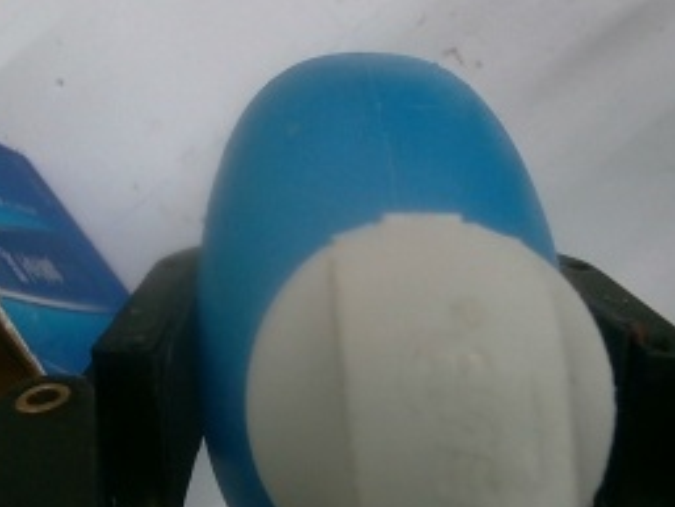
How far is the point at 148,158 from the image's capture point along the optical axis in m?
0.413

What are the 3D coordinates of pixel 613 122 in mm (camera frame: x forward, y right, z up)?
(405, 192, 92)

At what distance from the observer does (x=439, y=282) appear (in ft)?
0.192

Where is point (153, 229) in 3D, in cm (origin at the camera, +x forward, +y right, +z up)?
(40.9, -13.4, 1.7)

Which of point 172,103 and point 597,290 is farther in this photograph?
point 172,103

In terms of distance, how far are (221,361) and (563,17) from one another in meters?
0.418

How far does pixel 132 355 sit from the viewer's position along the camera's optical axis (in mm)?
69

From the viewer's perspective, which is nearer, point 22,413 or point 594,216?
point 22,413

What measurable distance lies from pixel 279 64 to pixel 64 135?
0.557 ft

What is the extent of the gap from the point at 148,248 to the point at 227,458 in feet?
1.154

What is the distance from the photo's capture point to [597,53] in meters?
0.408

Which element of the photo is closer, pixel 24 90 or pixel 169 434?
pixel 169 434

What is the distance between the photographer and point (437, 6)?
1.359 ft

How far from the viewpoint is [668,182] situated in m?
0.401

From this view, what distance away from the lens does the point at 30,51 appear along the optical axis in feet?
1.387

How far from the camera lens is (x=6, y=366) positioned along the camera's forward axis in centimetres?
38.4

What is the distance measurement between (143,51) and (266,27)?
0.310ft

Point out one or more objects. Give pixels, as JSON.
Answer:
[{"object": "bottle", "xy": [374, 221]}]
